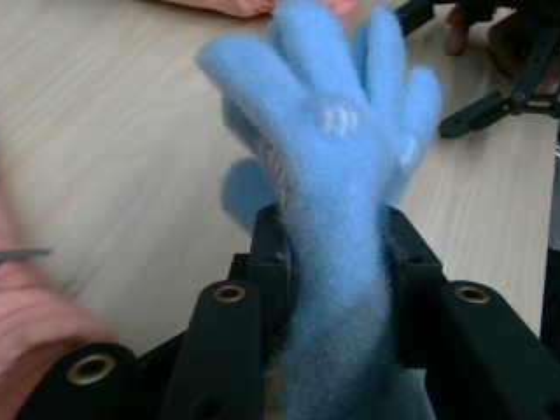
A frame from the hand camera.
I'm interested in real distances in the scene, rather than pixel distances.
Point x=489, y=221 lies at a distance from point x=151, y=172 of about 8 inches.
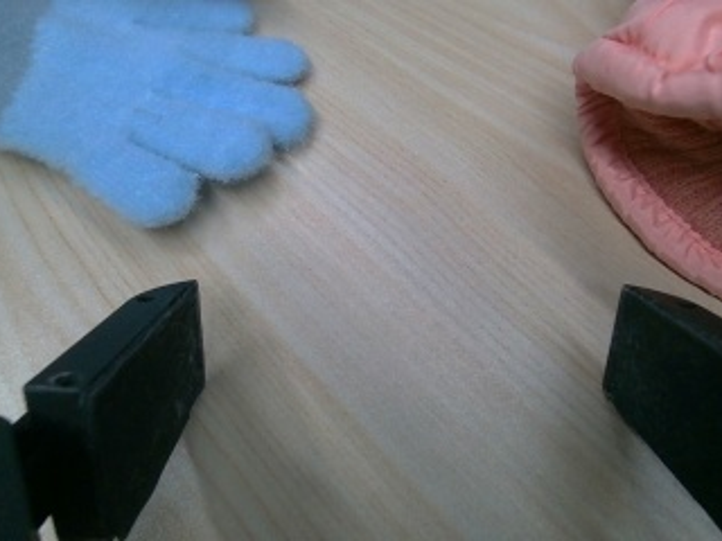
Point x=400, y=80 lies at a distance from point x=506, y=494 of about 4 inches.
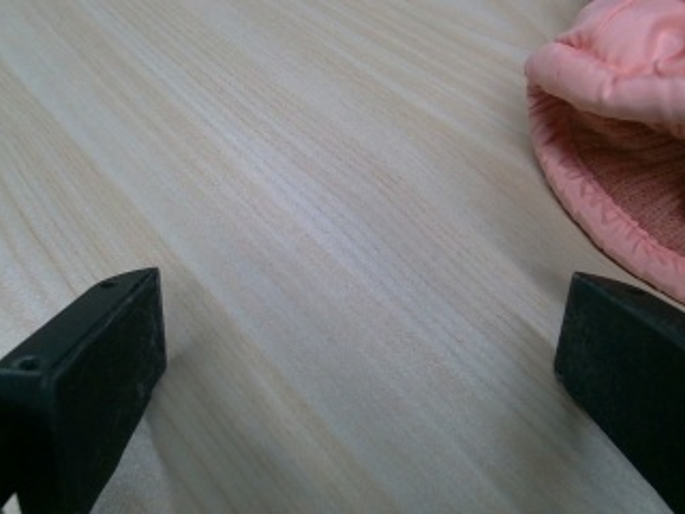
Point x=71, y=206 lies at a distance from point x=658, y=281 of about 6 inches.
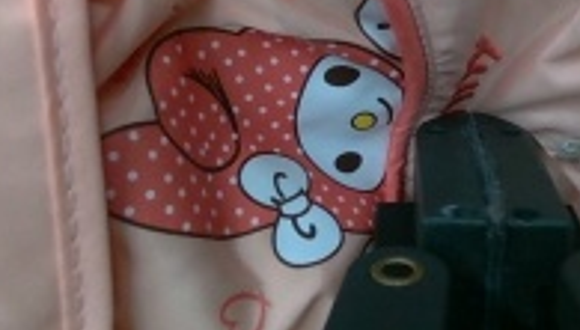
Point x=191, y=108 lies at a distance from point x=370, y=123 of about 1 inch.
